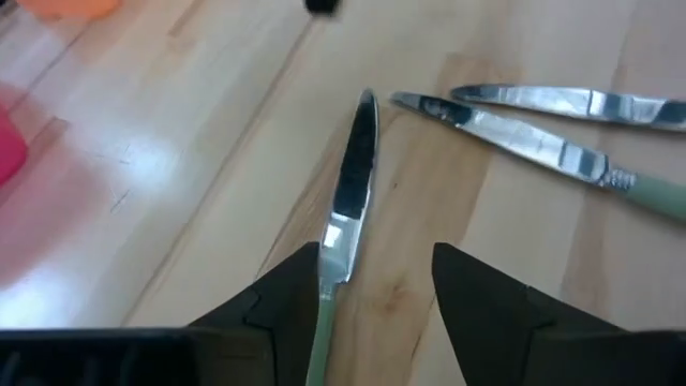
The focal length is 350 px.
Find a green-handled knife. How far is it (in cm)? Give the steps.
Location: (341, 236)
Edge pixels: (323, 233), (358, 242)
Apparent size = √((358 - 323)² + (242 - 233)²) = 36 px
Physical size ≈ 1.8 cm
Depth = focal length · physical size / apparent size = 350 · 1.8 / 36 = 17.5 cm
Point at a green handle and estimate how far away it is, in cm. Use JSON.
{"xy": [658, 194], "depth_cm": 14.9}
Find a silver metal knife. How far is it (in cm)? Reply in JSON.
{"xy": [518, 137], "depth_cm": 17.4}
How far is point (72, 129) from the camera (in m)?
0.25
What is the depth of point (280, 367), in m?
0.06
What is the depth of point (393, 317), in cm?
15.6
